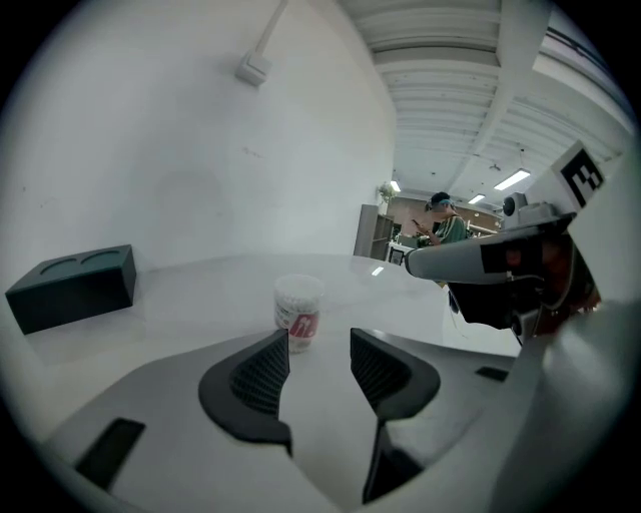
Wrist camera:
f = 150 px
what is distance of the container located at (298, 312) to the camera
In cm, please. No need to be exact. 14 cm.
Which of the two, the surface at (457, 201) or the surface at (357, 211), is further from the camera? I'd go with the surface at (457, 201).
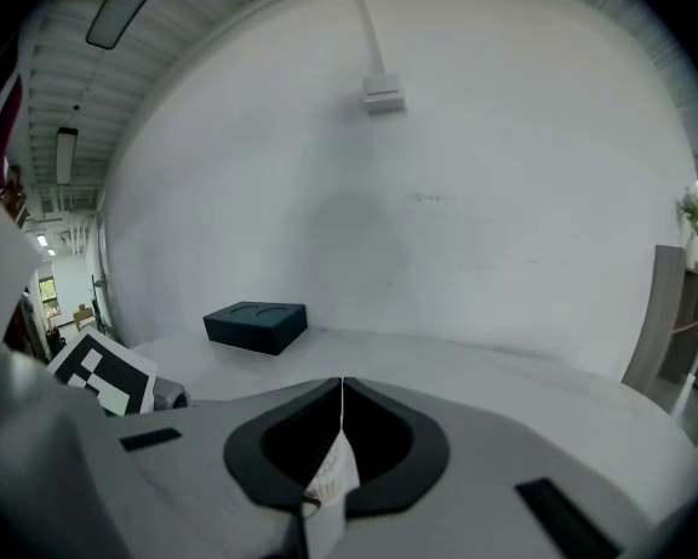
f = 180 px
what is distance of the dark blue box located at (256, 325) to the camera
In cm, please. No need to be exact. 35 cm.
